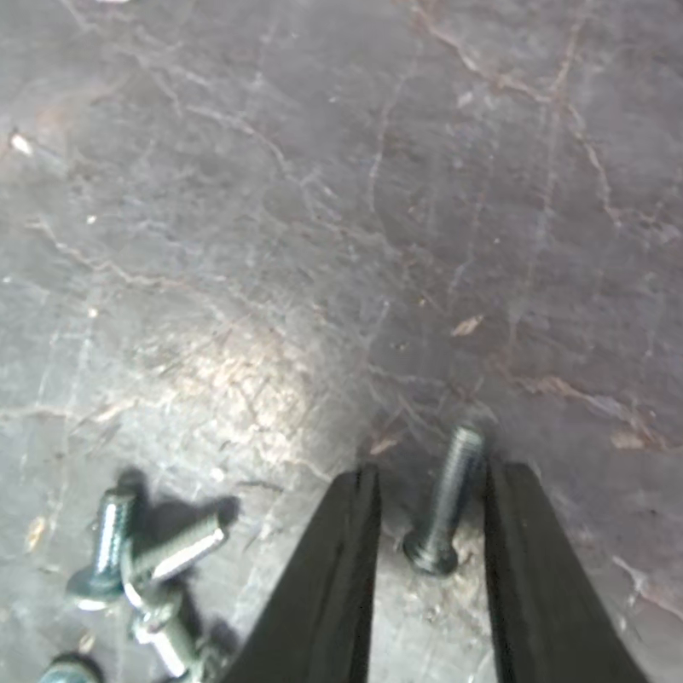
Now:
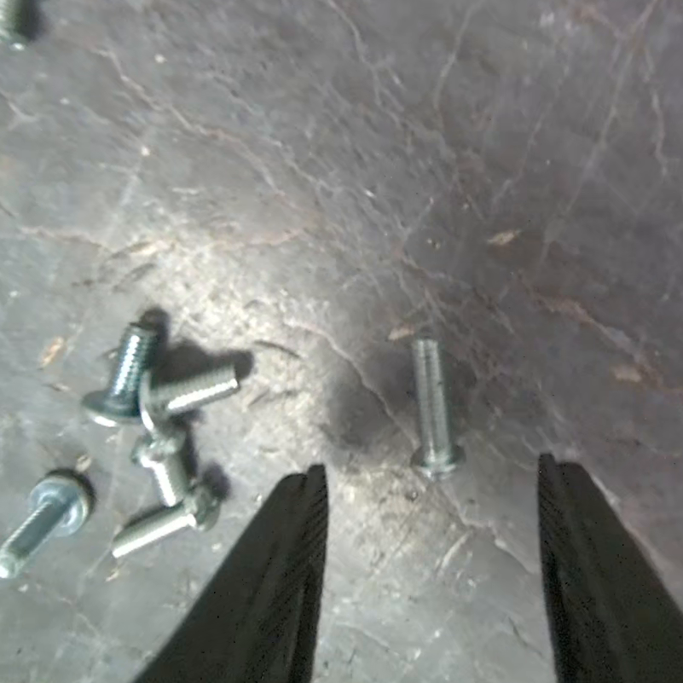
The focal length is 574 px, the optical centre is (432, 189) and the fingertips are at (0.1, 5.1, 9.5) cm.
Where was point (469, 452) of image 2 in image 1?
[478, 556]
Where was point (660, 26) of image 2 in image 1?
[581, 80]
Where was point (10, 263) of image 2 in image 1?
out of view
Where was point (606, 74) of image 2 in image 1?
[537, 139]
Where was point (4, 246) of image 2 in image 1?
out of view
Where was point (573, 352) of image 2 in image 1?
[565, 430]
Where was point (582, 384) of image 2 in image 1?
[582, 462]
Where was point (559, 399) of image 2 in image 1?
[561, 482]
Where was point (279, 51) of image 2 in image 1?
[206, 187]
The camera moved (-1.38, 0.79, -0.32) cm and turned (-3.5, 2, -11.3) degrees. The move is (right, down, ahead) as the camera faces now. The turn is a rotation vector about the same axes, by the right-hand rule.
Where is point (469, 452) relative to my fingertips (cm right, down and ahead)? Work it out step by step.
Match in image 1: (478, 556)
Lens distortion: small
Without the rotation = (478, 556) rotated by (3.5, -2, 11.3) degrees = (390, 508)
Parallax in x = 390 - 469 = -79 px
Pixels from centre = 390 - 432 = -42 px
Depth = (focal length * move right - pixels from centre * move ahead) / parallax = (574 * (-1.38) - (-42) * (-0.32)) / (-79) = (-792.12 - 13.44) / (-79) = -805.56 / (-79) = 10.2 cm
Right of the camera: about 0.7 cm
Down from the camera: about 4.4 cm
From the fingertips = (right, down, depth) - fingertips = (0.7, 4.4, 10.2) - (0.1, 5.1, 9.5) = (0.6, -0.7, 0.7) cm
Would closing now pinch that exact spot? maybe
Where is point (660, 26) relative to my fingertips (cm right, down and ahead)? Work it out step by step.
Match in image 1: (581, 80)
Lens distortion: small
Without the rotation = (581, 80) rotated by (3.5, -2, 11.3) degrees = (583, 74)
Parallax in x = 583 - 660 = -77 px
Pixels from centre = 583 - 432 = 151 px
Depth = (focal length * move right - pixels from centre * move ahead) / parallax = (574 * (-1.38) - 151 * (-0.32)) / (-77) = (-792.12 - (-48.32)) / (-77) = -743.8 / (-77) = 9.7 cm
Right of the camera = (x - centre x) * depth / focal length = (660 - 432) * 9.7 / 574 = 3.9 cm
Down from the camera = (y - centre y) * depth / focal length = (26 - 189) * 9.7 / 574 = -2.8 cm
From the fingertips = (right, down, depth) - fingertips = (3.9, -2.8, 9.7) - (0.1, 5.1, 9.5) = (3.8, -7.9, 0.2) cm
Would closing now pinch that exact spot? no
